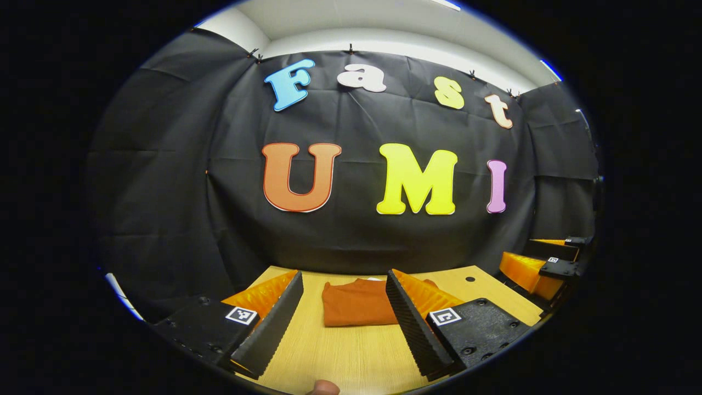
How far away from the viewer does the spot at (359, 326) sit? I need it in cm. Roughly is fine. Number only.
40

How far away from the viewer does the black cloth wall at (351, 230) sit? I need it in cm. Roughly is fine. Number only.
71

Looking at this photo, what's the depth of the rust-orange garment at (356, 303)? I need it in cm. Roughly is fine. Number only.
53

